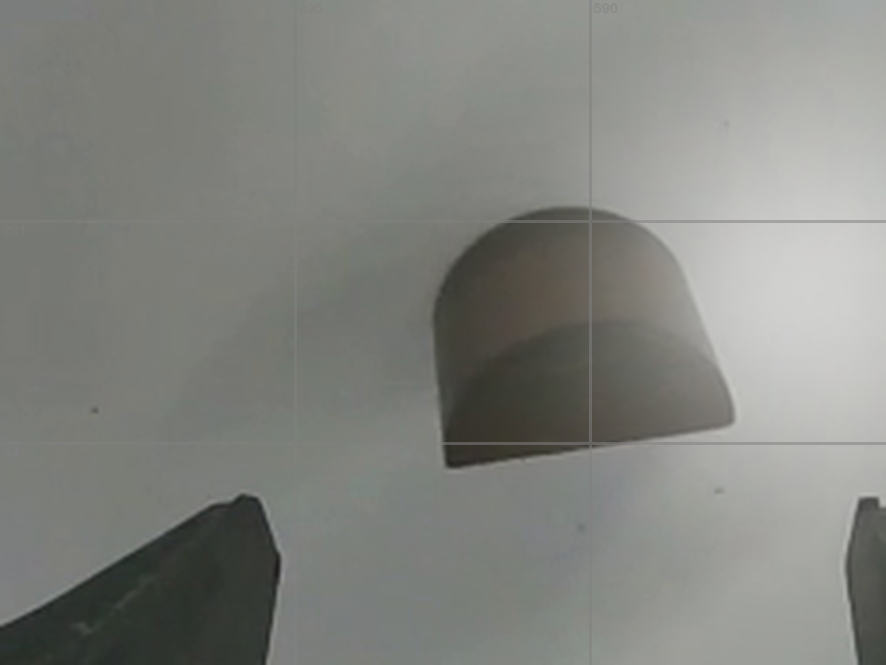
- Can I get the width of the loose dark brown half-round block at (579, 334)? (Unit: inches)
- 1.3 inches.
